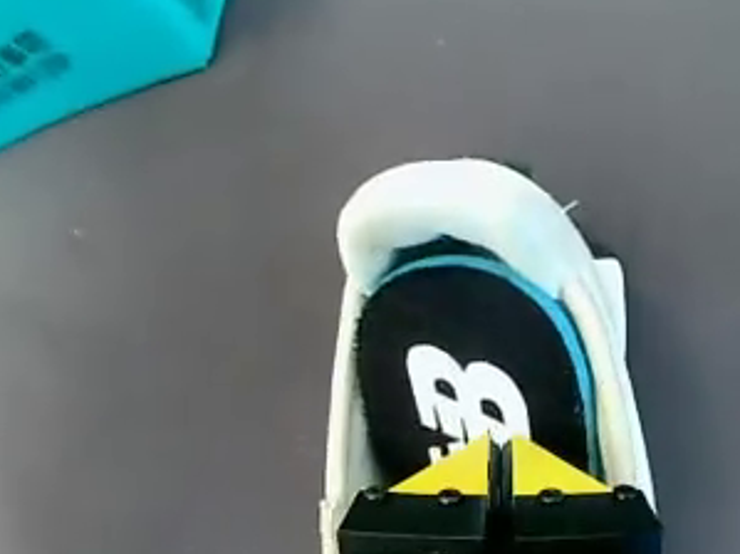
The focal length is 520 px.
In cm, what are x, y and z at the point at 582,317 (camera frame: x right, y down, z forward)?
(4.4, 0.9, 10.2)

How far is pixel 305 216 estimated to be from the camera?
0.241 meters

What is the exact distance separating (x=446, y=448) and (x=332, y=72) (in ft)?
0.649

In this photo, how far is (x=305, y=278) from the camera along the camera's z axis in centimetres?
23.6

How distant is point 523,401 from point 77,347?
11.01 inches

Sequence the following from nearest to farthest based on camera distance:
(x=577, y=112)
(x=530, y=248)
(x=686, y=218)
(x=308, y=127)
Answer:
1. (x=530, y=248)
2. (x=686, y=218)
3. (x=577, y=112)
4. (x=308, y=127)

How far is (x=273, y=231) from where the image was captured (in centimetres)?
24.6

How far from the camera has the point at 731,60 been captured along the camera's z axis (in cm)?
18.3

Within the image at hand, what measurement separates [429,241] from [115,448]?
25.1 centimetres

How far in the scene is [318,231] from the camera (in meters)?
0.237

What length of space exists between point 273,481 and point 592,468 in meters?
0.162

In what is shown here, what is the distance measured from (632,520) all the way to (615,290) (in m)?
0.123

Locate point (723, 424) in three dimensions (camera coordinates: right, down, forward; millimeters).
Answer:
(134, 61, 164)

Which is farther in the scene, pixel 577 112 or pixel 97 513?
pixel 97 513

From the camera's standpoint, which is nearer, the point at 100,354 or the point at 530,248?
the point at 530,248

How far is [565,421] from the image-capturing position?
4.18 inches

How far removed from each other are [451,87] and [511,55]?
3.2cm

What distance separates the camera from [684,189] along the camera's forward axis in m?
0.184

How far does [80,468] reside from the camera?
0.274 m

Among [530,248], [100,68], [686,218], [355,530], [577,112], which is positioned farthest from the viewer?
[100,68]

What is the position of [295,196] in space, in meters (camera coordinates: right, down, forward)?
(-0.036, -0.037, 0.245)

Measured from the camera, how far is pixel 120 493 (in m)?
0.259

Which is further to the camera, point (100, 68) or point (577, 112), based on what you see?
point (100, 68)
